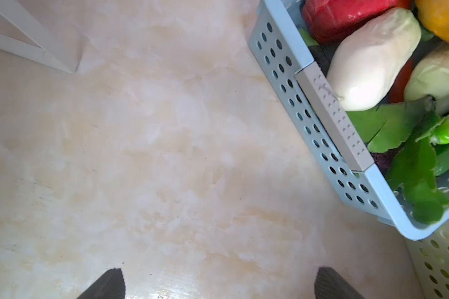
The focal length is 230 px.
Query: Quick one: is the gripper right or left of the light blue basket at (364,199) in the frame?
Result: left
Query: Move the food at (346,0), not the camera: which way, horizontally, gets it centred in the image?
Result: left
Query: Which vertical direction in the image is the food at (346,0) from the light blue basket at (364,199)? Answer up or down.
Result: up
